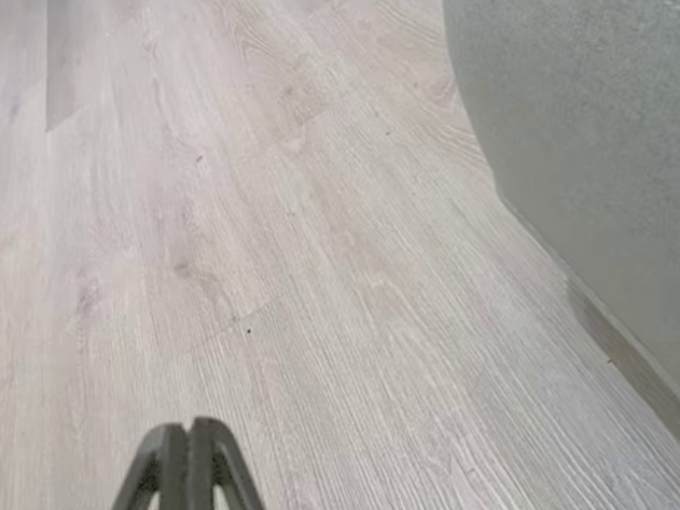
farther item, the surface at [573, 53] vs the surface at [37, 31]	the surface at [37, 31]
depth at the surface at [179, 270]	973 mm
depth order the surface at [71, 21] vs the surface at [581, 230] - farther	the surface at [71, 21]
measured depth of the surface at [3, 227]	1347 mm
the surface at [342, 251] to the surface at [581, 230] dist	464 mm
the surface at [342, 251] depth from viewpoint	848 mm
